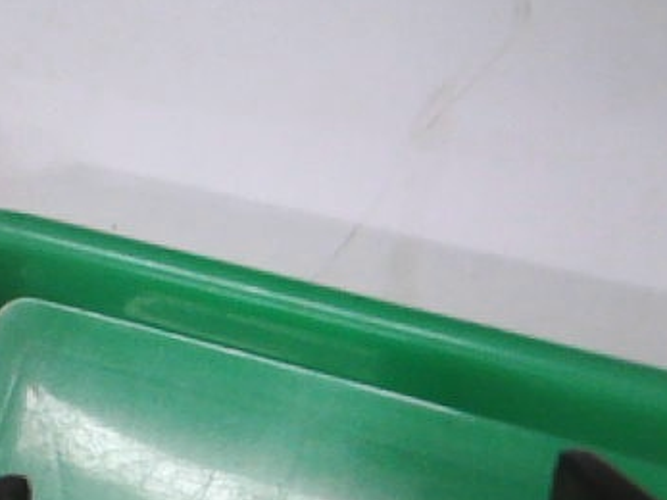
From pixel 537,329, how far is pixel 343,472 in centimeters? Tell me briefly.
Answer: Just about 6.8 cm.
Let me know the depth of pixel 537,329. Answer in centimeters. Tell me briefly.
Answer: The camera is 27.2 cm from pixel 537,329.
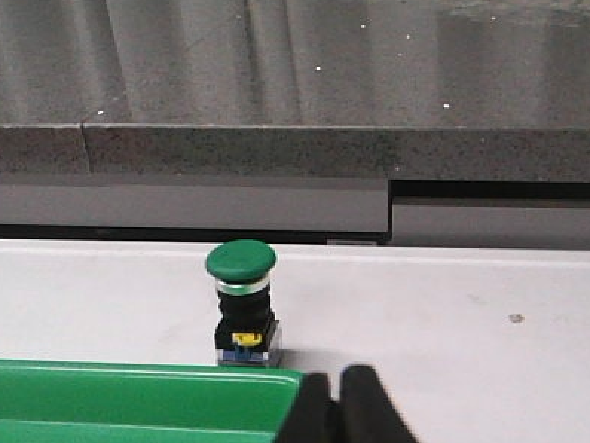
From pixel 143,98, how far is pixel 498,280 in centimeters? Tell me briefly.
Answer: Just about 31.4 cm.
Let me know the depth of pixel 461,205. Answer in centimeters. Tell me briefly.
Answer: The camera is 53.9 cm from pixel 461,205.
